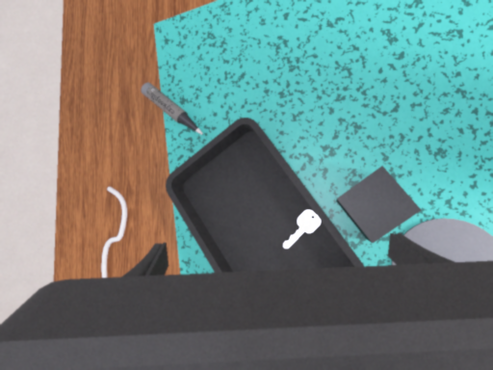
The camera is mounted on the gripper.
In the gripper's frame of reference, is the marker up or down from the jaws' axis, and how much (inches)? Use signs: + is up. 2.6
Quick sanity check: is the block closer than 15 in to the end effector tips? Yes
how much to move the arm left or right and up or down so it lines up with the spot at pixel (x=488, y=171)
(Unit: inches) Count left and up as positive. (-8.6, 0.3)
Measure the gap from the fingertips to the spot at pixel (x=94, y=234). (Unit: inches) 13.4
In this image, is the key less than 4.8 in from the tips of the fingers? No
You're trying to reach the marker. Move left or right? left
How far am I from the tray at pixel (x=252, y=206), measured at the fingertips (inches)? 7.8
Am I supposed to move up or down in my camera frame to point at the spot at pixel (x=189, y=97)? up
